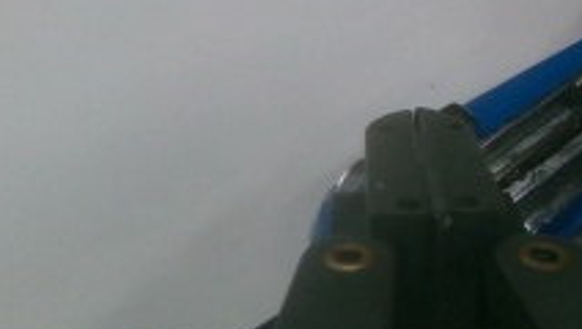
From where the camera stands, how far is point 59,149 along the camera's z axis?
0.163 meters

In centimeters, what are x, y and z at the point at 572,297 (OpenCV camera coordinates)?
(3.1, 1.5, 6.3)

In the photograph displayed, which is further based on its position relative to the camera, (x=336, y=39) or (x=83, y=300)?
(x=336, y=39)

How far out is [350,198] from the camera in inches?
4.10

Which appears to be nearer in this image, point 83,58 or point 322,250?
point 322,250

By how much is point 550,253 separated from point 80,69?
5.94 inches

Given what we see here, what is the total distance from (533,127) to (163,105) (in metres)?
0.101

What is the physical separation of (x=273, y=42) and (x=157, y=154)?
0.175 ft

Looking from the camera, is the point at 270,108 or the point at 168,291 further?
the point at 270,108

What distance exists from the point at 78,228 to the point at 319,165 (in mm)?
60

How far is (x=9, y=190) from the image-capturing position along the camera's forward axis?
0.155 m

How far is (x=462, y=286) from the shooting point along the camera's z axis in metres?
0.078

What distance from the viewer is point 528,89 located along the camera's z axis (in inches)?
5.97

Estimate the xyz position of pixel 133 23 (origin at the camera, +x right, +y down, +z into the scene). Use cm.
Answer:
(-5.1, -4.6, 19.5)

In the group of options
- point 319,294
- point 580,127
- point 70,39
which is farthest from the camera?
point 70,39

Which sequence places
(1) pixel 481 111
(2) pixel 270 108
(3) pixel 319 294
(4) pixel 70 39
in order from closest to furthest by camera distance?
(3) pixel 319 294
(1) pixel 481 111
(2) pixel 270 108
(4) pixel 70 39

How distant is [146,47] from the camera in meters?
0.187

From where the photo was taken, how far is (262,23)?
19.3cm

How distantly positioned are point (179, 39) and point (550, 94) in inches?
4.50

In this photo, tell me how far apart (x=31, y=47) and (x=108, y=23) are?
2.4 centimetres

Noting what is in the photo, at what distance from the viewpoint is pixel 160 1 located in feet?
0.665

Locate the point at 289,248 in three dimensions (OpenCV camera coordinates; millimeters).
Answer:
(0, 19, 140)

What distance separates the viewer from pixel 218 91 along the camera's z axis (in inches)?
6.84
